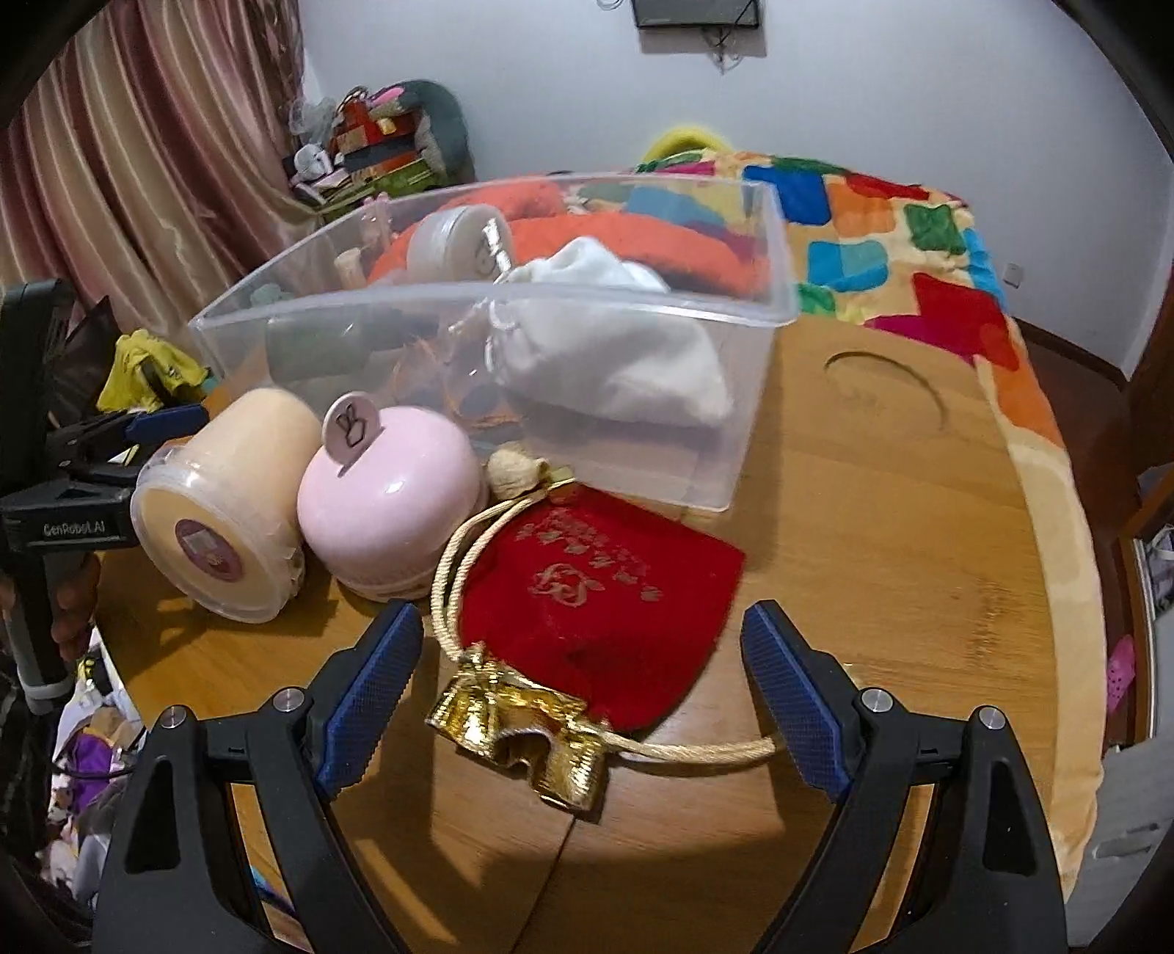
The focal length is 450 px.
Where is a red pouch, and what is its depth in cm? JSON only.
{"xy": [605, 601], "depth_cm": 10.7}
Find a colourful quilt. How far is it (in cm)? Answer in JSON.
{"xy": [886, 256], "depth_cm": 45.3}
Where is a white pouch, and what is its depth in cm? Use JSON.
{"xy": [609, 362], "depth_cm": 11.0}
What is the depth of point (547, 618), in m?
0.10
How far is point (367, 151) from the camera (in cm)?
123.0
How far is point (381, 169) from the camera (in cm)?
127.6
